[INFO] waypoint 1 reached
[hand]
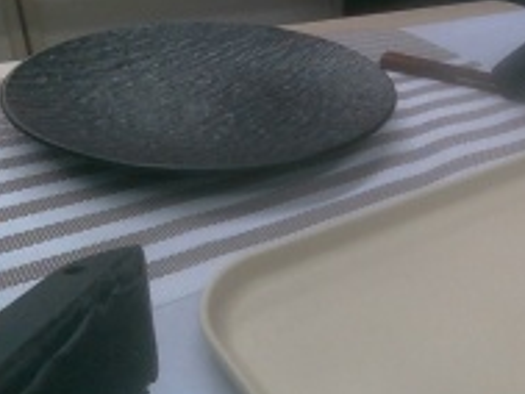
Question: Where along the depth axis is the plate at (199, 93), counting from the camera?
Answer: 38.1 centimeters.

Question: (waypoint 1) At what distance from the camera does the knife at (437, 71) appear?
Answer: 42.9 centimeters.

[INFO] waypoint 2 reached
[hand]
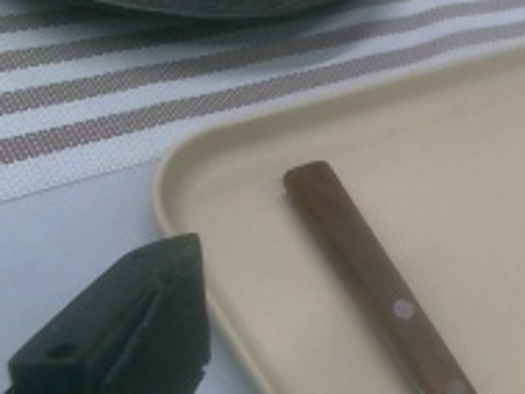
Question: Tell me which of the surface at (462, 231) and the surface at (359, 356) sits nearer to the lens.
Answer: The surface at (359, 356).

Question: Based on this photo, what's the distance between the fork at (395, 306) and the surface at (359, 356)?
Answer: 1.7 centimeters.

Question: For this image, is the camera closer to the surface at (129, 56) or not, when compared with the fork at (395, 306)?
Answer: No.

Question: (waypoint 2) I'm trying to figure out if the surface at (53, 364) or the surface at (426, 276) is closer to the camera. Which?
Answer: The surface at (53, 364).

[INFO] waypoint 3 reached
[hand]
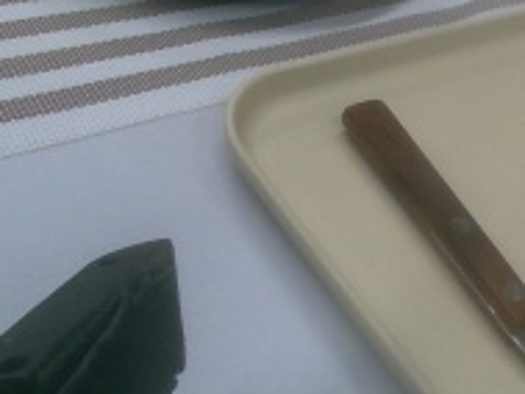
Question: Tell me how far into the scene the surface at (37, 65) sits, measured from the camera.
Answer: 23.2 centimeters.

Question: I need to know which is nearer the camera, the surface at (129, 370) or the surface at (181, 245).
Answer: The surface at (129, 370).

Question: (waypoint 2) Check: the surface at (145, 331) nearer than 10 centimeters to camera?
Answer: Yes.

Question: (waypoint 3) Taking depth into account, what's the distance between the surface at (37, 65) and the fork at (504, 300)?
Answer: 17.8 centimeters.

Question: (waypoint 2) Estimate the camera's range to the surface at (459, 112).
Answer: 24.8 centimeters.

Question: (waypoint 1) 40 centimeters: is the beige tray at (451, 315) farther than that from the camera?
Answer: No.

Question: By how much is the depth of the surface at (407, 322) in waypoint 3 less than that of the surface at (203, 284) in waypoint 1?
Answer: 7.3 centimeters.

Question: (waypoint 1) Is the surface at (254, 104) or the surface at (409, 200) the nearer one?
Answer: The surface at (409, 200).

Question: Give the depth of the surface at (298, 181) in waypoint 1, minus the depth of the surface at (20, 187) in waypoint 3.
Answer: 11.1 centimeters.

